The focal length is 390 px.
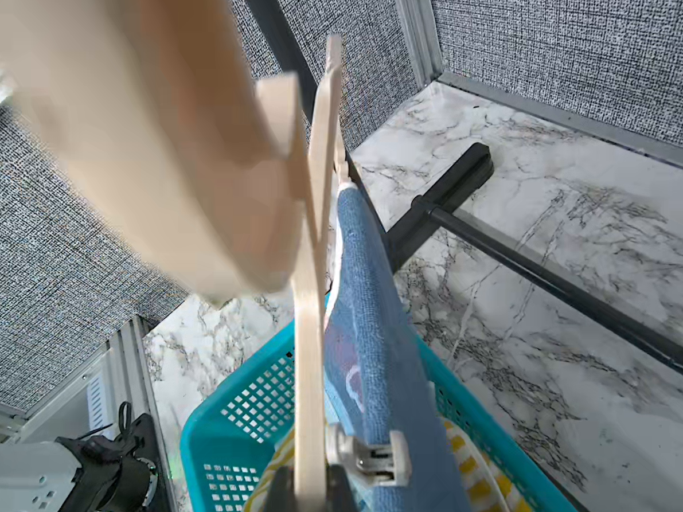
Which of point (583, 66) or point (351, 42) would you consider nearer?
point (583, 66)

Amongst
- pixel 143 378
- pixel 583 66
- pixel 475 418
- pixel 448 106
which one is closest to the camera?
pixel 475 418

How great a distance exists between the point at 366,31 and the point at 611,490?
68.7 cm

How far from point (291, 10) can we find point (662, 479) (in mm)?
694

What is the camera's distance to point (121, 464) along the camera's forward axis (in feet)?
1.477

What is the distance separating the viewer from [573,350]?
15.99 inches

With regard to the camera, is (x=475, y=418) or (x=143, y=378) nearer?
(x=475, y=418)

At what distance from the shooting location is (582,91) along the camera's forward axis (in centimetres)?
55.9

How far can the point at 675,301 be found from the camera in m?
0.398

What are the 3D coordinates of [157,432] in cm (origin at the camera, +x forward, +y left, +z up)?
(54.7, 27.8, -24.8)

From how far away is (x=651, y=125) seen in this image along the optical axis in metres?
0.509

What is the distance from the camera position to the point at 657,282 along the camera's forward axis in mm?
414

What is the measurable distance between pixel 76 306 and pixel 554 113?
84.0 cm

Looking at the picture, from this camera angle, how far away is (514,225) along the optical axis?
1.680ft

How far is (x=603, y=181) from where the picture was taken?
497 millimetres

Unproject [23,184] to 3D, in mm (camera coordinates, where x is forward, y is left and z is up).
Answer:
(530, 466, 97)

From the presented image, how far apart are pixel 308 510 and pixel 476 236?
453 mm

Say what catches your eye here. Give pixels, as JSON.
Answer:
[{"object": "white clothespin", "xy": [370, 456]}]
